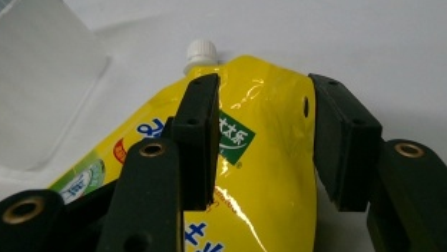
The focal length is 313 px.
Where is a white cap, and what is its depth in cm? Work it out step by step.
Pixel: (202, 51)
Edge pixels: (187, 58), (216, 49)
Apparent span = √((216 - 187)² + (58 - 49)²) = 30 px
Actual span ≈ 1.9 cm
Depth = focal length × actual span / apparent span = 313 × 1.9 / 30 = 19.8 cm
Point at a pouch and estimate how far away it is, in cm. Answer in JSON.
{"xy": [270, 153], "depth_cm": 13.5}
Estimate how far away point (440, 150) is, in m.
0.119
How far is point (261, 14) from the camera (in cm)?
22.7
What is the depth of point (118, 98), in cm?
25.1
